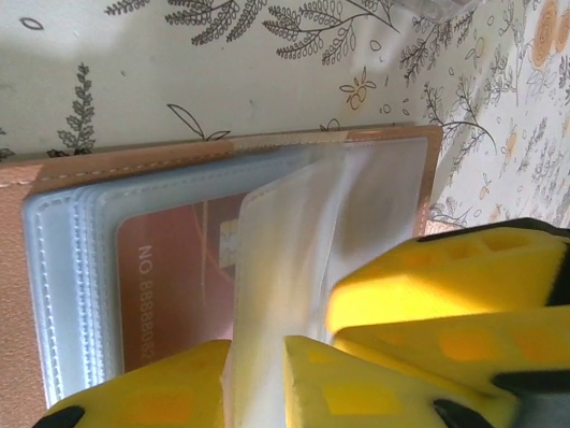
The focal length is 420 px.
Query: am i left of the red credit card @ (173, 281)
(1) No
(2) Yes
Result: (1) No
